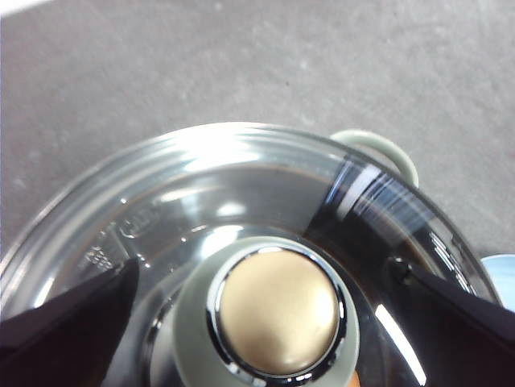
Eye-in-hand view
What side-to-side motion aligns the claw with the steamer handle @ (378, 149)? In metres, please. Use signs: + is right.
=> 0.080
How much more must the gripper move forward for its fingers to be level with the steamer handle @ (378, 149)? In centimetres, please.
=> 13.3
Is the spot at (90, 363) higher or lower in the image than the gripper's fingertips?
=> lower
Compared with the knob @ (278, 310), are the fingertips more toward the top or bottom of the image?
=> top
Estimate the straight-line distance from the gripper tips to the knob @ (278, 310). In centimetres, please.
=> 1.8
